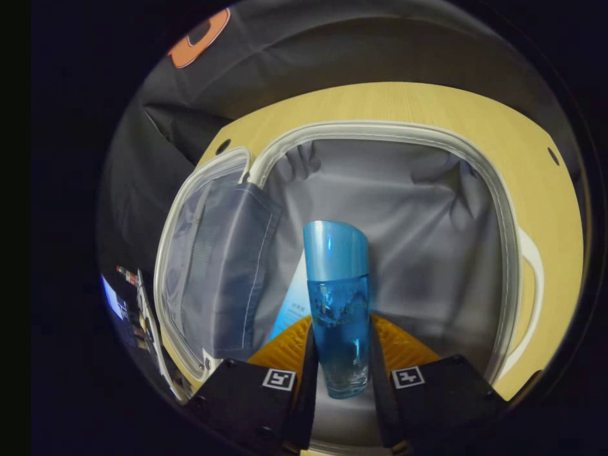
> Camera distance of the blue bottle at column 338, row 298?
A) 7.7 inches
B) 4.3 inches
B
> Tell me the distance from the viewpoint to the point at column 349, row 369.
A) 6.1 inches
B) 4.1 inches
B
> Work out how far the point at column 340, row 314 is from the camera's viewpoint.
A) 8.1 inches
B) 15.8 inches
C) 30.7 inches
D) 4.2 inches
D
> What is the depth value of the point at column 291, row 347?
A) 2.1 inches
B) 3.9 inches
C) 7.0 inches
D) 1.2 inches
B
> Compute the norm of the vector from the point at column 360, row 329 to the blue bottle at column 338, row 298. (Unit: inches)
1.1 inches
